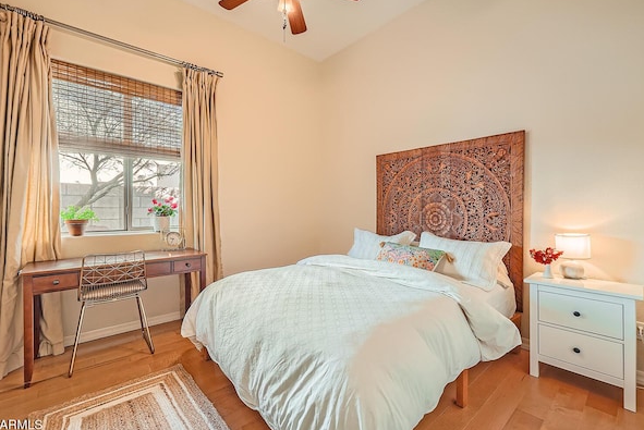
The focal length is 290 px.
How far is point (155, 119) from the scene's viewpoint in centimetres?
271

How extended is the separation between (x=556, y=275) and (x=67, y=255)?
3.74m

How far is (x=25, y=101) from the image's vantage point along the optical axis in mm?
1949

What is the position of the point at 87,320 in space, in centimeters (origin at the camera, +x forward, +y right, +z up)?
(238, -199, -89)

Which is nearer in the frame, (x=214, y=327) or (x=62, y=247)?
(x=214, y=327)

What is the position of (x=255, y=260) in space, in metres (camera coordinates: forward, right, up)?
(3.39, -0.80, -0.54)

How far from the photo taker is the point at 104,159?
250 centimetres

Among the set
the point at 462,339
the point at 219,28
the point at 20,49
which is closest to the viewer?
the point at 462,339

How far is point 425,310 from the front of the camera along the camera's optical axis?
1500 millimetres

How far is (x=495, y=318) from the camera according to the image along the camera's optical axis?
171 centimetres

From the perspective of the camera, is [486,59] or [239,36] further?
[239,36]

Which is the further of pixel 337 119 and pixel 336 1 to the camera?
pixel 337 119

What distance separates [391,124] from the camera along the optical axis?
3.18 metres

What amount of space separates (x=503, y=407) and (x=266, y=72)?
373 centimetres

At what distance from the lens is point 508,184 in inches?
93.2

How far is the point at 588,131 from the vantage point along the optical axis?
2.04 metres

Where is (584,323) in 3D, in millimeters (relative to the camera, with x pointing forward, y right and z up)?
(1795, 1582, -657)

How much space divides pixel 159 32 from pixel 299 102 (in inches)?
66.5

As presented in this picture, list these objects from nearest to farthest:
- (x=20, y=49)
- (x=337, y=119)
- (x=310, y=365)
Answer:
(x=310, y=365), (x=20, y=49), (x=337, y=119)

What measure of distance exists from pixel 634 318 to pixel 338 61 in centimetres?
366

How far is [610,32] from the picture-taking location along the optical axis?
6.38ft

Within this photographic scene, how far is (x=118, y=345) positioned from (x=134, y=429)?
3.77 feet

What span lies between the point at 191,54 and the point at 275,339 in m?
2.89
